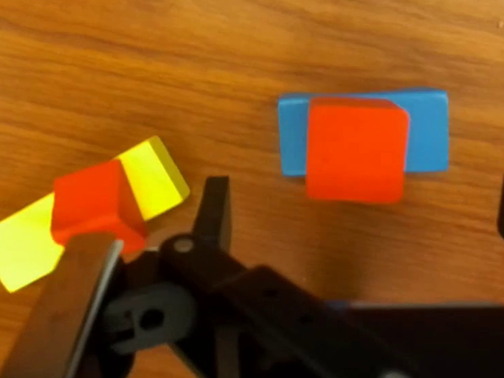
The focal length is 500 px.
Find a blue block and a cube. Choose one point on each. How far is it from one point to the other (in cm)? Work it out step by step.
Blue block: pixel (423, 101), depth ≈ 16.7 cm
Cube: pixel (356, 127), depth ≈ 15.2 cm
Difference in the image plane ≈ 2.6 cm
Depth difference = 16.7 - 15.2 = 1.5 cm
Distance = sqrt(difference in the image plane^2 + depth difference^2) = sqrt(2.6^2 + 1.5^2) = 3.0 cm
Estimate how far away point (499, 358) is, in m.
0.083
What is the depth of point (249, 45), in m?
0.198
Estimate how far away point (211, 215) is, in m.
0.128
